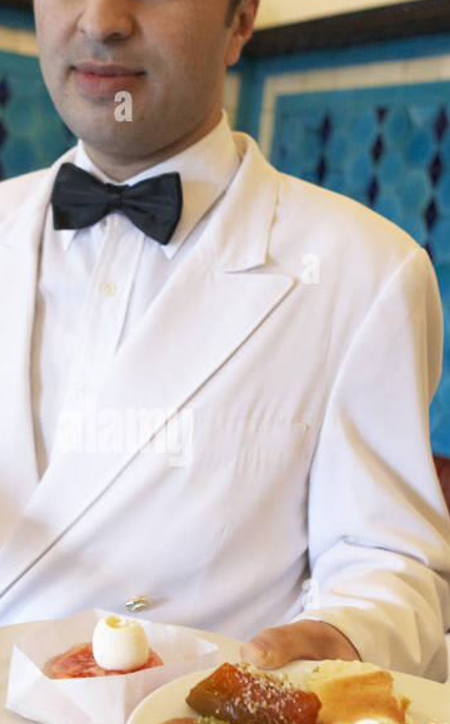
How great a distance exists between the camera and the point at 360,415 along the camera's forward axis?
5.29ft

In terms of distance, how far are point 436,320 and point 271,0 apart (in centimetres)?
470

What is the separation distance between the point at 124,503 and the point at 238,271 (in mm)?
376

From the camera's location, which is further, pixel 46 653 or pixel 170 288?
pixel 170 288

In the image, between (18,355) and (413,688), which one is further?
(18,355)

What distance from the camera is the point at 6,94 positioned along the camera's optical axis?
5.89 m

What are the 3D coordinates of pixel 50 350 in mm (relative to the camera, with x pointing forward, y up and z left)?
(1777, 17, 269)

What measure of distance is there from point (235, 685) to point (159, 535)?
396 millimetres

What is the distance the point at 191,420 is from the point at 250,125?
16.6ft

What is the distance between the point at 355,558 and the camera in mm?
1534

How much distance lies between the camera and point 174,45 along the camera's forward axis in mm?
1585

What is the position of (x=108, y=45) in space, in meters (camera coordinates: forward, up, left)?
(1.56, 0.41, 0.15)

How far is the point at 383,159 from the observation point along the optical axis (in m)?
5.54

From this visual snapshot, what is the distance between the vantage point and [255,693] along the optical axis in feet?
4.07

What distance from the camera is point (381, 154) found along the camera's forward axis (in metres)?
5.55

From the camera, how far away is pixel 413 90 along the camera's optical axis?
17.7 feet

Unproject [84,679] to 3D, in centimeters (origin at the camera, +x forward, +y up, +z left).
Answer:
(125, -35, 16)

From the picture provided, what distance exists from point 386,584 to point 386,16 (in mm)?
4135

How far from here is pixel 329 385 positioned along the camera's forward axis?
1639 mm

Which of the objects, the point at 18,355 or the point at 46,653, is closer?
the point at 46,653

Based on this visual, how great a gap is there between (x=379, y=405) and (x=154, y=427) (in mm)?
310
